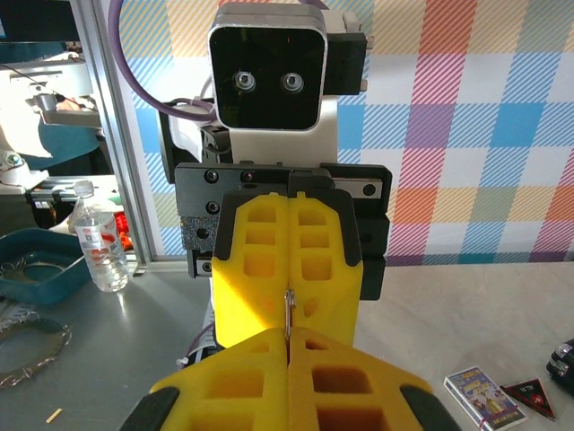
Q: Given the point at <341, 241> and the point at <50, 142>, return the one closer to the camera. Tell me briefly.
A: The point at <341, 241>, by the look of it.
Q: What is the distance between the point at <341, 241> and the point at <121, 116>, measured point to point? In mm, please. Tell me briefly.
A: 655 mm
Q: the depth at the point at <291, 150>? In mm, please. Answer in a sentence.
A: The point at <291, 150> sits about 171 mm away.
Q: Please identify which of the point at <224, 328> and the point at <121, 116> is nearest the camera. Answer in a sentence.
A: The point at <224, 328> is closer to the camera.
